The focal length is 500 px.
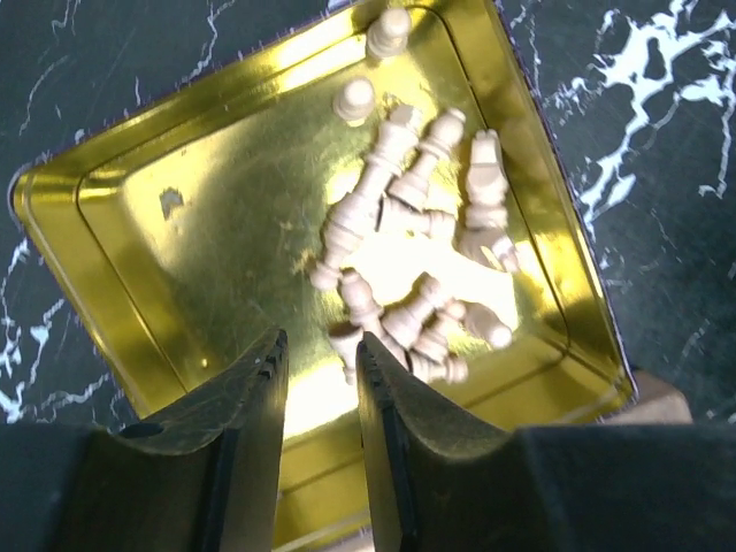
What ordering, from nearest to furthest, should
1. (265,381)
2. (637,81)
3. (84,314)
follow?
(265,381), (84,314), (637,81)

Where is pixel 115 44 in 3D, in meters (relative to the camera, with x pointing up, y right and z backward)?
(0.093, -0.102, -0.192)

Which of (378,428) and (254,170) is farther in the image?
(254,170)

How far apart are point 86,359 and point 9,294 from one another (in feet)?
0.14

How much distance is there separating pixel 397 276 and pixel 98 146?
5.02 inches

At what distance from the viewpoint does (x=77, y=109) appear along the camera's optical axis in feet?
0.64

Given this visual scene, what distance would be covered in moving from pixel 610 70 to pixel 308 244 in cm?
14.9

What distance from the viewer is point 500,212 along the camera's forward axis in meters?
0.20

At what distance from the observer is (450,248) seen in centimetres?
22.0

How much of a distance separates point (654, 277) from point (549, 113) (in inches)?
3.64

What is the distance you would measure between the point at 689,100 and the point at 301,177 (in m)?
0.17

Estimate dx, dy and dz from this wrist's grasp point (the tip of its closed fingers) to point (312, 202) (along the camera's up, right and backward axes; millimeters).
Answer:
(50, -9, -60)

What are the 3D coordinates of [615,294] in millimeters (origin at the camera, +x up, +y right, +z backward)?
(-9, 115, -241)

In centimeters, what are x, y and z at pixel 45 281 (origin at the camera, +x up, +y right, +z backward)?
(-0.2, -14.2, -20.6)

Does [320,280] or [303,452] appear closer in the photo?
[320,280]

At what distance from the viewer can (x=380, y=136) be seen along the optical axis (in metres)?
0.20

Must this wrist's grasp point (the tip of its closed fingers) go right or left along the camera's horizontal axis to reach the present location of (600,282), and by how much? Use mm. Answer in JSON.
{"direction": "right", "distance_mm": 98}

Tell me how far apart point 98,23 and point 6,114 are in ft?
0.17

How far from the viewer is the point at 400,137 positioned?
7.63 inches

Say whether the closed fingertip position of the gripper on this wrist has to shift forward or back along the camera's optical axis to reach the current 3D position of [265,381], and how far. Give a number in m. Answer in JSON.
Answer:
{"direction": "back", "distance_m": 0.049}

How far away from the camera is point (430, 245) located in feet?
0.72

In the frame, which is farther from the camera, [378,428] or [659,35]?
[659,35]

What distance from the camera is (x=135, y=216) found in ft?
0.66

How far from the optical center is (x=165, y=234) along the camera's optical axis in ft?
0.67

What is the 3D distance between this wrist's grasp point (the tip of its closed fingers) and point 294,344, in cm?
7.4

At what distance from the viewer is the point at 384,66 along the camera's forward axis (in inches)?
7.99

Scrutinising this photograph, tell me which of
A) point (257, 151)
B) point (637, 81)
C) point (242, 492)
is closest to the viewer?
point (242, 492)
